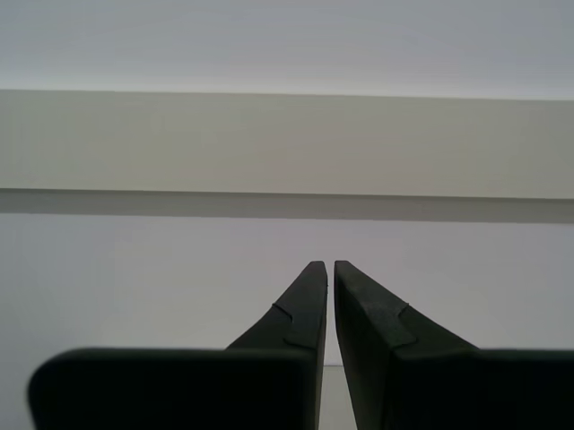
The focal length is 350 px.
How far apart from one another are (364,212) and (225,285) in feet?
0.79

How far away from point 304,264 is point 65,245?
36.3 centimetres

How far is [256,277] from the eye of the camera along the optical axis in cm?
54.9

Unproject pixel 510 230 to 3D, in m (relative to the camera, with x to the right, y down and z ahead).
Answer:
(0.334, 0.019, 0.540)

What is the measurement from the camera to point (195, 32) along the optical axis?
0.44m

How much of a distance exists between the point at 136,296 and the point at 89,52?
1.156 feet

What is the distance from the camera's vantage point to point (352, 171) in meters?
0.46

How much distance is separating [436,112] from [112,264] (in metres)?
0.51

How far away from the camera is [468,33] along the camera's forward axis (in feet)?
1.46

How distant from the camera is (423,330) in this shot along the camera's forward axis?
0.06 metres

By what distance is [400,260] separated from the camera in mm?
548

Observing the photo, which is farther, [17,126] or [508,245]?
[508,245]

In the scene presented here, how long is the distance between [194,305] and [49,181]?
0.880ft

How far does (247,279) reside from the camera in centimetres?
55.0

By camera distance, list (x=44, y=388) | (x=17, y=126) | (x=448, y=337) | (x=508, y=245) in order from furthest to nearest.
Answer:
(x=508, y=245)
(x=17, y=126)
(x=448, y=337)
(x=44, y=388)

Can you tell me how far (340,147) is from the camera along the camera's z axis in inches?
17.65

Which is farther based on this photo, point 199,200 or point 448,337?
point 199,200

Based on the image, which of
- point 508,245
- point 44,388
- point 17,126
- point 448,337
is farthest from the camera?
point 508,245

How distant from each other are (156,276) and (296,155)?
0.29 metres

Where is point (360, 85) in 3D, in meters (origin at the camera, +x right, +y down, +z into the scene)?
(0.086, -0.175, 0.460)

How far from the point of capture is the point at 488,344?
23.59 inches

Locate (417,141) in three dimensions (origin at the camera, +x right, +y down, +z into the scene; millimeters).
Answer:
(157, -98, 448)

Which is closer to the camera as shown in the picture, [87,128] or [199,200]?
[87,128]
